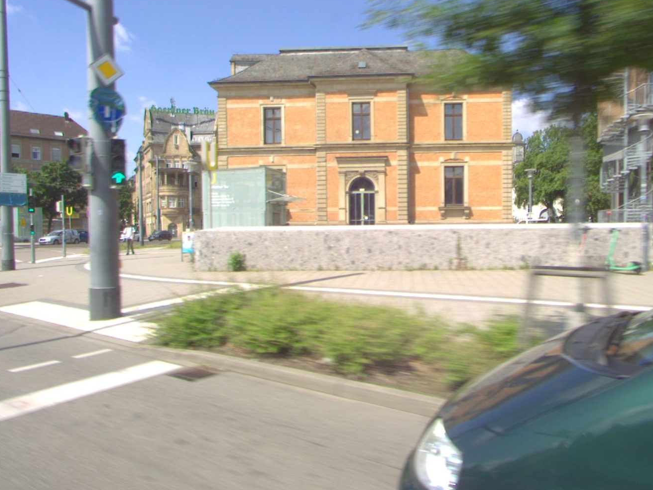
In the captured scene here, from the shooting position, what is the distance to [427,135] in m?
32.1

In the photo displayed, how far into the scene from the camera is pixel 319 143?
32.5 meters

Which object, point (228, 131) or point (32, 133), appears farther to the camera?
point (32, 133)

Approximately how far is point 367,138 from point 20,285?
2753 centimetres

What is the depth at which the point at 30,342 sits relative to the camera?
7501 millimetres

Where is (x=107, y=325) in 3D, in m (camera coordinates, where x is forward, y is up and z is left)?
(8.64, -1.29, 3.63)

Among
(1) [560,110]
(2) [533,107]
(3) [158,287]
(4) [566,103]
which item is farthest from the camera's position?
(3) [158,287]

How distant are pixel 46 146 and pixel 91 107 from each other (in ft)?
277

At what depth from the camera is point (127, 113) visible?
938cm

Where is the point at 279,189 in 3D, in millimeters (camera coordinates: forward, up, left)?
(26108, 2815, 2433)

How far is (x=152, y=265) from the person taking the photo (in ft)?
64.7

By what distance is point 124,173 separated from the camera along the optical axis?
912cm

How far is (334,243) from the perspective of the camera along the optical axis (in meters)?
15.7

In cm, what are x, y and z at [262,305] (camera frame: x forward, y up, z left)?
(627, -73, 80)

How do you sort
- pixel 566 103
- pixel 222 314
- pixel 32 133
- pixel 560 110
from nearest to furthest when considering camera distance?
pixel 560 110
pixel 566 103
pixel 222 314
pixel 32 133

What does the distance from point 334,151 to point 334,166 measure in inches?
39.0

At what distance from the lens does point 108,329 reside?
8.34 m

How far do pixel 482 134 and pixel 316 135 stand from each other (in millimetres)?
11230

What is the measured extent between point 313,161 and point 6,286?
21.2m

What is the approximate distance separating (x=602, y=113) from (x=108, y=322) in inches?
324

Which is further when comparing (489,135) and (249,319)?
(489,135)

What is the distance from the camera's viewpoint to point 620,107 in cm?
467

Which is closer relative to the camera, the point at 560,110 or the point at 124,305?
the point at 560,110
